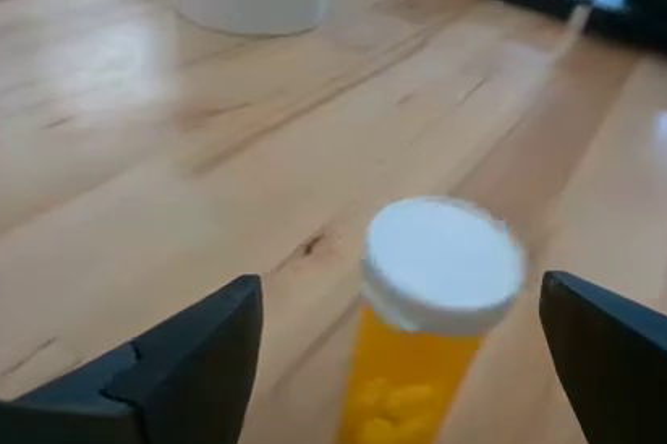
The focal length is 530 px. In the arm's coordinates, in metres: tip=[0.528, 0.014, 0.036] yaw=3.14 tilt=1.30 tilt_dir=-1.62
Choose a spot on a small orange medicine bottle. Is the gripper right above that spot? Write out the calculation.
Small orange medicine bottle: pixel (442, 263)
Going straight down, the gripper lands at: (401, 297)
Offset right in the picture ≈ -0.001 m
Offset up in the picture ≈ -0.017 m (as if seen from straight overhead; perspective puts the point's pixel above the landing spot)
Picture right, in the arm's axes = (cos(yaw), sin(yaw)) = (cos(3.14), sin(3.14)) = (-1.000, 0.002)
Picture up, in the arm's axes = (-sin(yaw), cos(yaw)) = (-0.002, -1.000)
Move = offset right × picture right + offset up × picture up = -0.001 × (-1.000, 0.002) + (-0.017) × (-0.002, -1.000) = (0.001, 0.017) m
Target = tip + move = (0.528, 0.014) + (0.001, 0.017) = (0.529, 0.031) m
Distance to move = √(0.001² + 0.017²) = 0.017 m
Lined up (within 0.02 m)? 0.017 < 0.02, so yes
